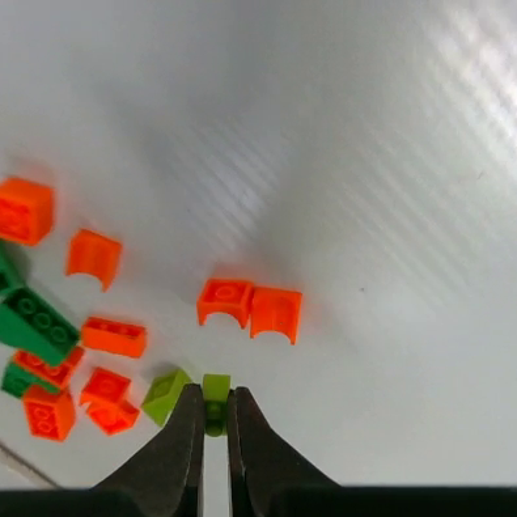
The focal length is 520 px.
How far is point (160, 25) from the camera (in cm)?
13.5
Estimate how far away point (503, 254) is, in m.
0.15
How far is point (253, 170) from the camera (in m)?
0.15
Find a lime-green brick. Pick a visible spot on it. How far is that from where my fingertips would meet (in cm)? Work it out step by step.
Where the fingertips would meet: at (217, 395), depth ≈ 14.9 cm
Lime-green brick: at (166, 389), depth ≈ 19.9 cm
Forward = object depth − fingertip depth = 19.9 − 14.9 = 5.0 cm
Right of the fingertips ≈ -2.0 cm
Down from the fingertips ≈ 0.5 cm
Distance = √(forward² + right² + down²) = √(5.0² + (-2.0)² + 0.5²) = 5.4 cm
